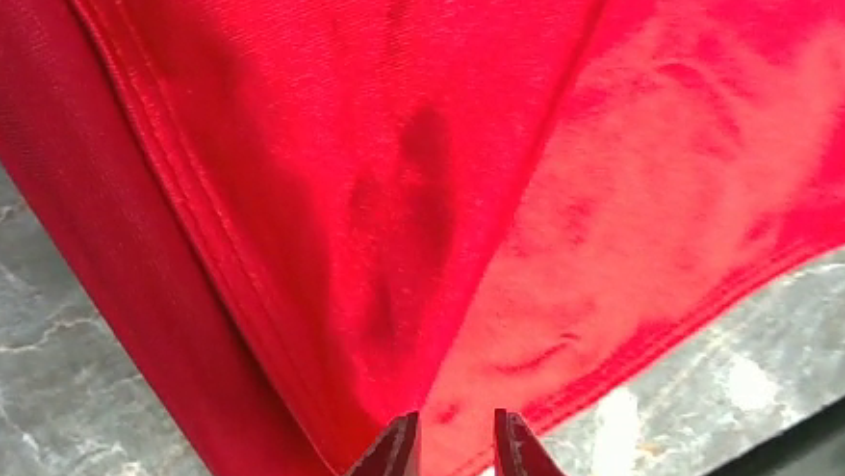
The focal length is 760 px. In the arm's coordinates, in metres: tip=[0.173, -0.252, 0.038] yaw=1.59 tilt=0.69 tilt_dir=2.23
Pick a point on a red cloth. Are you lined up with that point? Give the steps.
Red cloth: at (480, 132)
Where the gripper would land if lowered vertically: (394, 378)
Offset right in the picture ≈ 0.023 m
Offset up in the picture ≈ 0.051 m
Picture right, in the arm's axes = (cos(yaw), sin(yaw)) = (cos(1.59), sin(1.59)) = (-0.019, 1.000)
Picture up, in the arm's axes = (-sin(yaw), cos(yaw)) = (-1.000, -0.019)
Move = offset right * picture right + offset up * picture up = 0.023 * (-0.019, 1.000) + 0.051 * (-1.000, -0.019) = (-0.051, 0.022) m
Target = tip + move = (0.173, -0.252) + (-0.051, 0.022) = (0.122, -0.230) m
Length of the move = sqrt((-0.051)^2 + 0.022^2) = 0.056 m
Lined up (within 0.02 m)? 0.056 >= 0.02, so no
